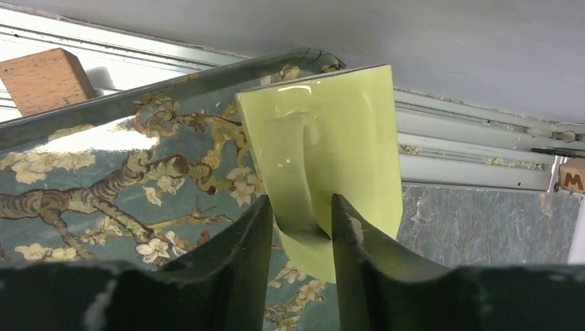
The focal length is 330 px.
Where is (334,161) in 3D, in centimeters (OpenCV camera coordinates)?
(1.9, -0.2, 14.6)

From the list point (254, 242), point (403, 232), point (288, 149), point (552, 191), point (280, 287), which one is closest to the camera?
point (254, 242)

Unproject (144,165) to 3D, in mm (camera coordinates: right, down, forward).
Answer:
(-86, 0, 192)

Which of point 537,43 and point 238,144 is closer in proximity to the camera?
point 537,43

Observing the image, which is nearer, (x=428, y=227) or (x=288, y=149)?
(x=288, y=149)

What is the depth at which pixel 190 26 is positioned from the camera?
0.189 m

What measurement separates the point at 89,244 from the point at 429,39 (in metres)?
0.212

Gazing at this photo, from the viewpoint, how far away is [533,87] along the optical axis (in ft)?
0.718

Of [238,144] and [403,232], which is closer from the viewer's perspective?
[238,144]

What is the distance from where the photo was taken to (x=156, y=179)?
0.196 m

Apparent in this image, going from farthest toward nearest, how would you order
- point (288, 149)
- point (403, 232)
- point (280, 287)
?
point (403, 232), point (280, 287), point (288, 149)

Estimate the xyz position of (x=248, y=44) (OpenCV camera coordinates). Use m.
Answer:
(-0.027, -0.077, 0.206)

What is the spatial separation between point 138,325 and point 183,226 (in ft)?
0.592

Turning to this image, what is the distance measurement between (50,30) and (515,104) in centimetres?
37.7

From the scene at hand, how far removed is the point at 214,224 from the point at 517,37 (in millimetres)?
189

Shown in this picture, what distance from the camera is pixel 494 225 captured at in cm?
30.9

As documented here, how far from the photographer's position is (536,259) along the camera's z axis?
340 millimetres

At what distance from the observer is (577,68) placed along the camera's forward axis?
0.532ft

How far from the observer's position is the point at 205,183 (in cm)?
20.5

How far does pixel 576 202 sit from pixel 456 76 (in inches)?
10.30

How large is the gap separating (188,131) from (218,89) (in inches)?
1.23

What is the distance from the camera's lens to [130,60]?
22.3cm

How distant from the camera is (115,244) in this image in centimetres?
19.2
